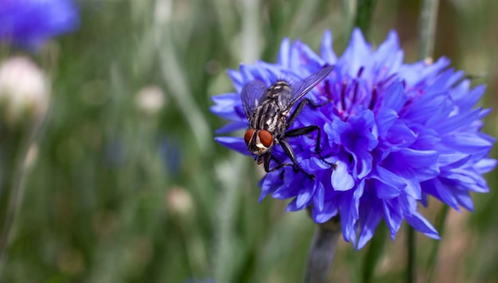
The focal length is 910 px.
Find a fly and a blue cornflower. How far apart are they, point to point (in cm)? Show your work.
Fly: at (278, 118), depth ≈ 11.5 cm
Blue cornflower: at (373, 137), depth ≈ 10.5 cm
Offset across the image ≈ 1.1 cm
Depth offset = 11.5 - 10.5 = 1.0 cm
Distance = sqrt(offset across the image^2 + depth offset^2) = sqrt(1.1^2 + 1.0^2) = 1.5 cm
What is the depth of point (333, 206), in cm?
10.8
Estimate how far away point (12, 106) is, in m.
0.12
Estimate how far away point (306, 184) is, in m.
0.11
